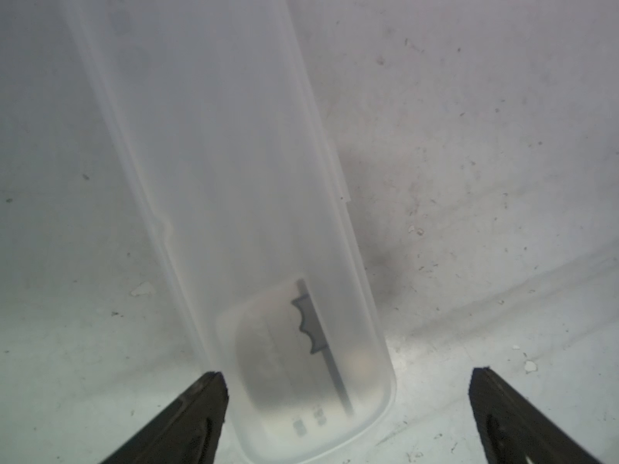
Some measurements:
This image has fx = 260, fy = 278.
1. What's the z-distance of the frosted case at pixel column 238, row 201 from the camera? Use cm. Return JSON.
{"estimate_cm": 11.3}
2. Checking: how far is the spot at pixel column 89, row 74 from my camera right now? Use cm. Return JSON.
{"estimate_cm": 10.6}
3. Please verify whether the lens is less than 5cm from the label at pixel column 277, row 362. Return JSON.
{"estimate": false}
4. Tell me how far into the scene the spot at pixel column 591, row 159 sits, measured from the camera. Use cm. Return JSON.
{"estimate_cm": 12.2}
